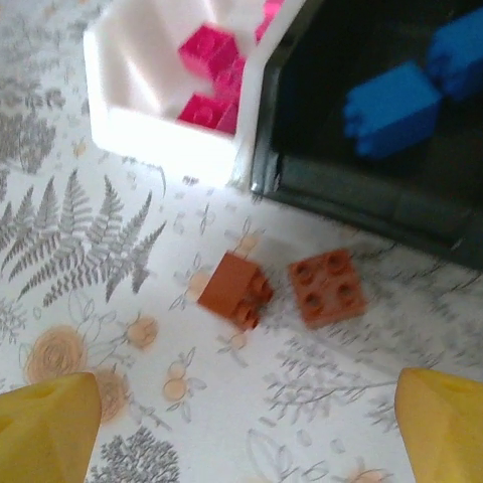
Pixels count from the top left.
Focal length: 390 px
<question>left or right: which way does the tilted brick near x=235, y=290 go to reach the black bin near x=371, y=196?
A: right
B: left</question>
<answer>A</answer>
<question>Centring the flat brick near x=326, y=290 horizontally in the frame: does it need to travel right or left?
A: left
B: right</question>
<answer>A</answer>
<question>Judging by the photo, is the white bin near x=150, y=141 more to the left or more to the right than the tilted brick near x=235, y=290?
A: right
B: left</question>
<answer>B</answer>
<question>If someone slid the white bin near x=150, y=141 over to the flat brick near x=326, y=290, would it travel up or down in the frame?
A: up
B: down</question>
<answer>B</answer>
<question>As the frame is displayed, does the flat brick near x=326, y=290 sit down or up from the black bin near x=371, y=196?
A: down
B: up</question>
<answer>A</answer>
